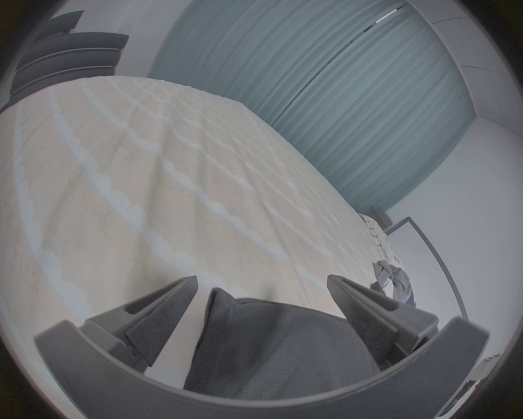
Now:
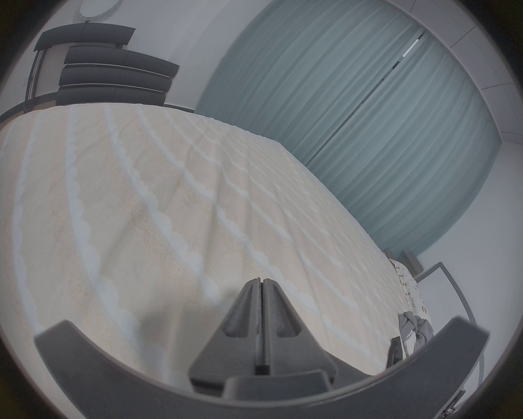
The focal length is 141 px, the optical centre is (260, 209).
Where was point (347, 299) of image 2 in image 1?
[320, 248]
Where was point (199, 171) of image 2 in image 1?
[144, 128]
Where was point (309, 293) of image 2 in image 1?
[278, 242]
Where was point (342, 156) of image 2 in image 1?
[308, 114]
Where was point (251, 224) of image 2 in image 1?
[205, 175]
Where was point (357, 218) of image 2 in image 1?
[326, 176]
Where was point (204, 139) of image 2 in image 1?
[152, 99]
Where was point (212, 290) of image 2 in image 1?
[160, 247]
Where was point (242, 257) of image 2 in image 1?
[195, 208]
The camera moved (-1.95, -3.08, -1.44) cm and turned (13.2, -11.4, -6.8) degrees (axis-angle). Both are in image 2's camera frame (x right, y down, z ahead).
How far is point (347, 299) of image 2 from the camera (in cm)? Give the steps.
In image 1: (320, 248)
Lens distortion: too large to triangulate
Depth by eye ≈ 22.6 cm
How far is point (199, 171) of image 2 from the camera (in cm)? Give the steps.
In image 1: (144, 128)
Lens distortion: too large to triangulate
Depth by eye ≈ 22.5 cm
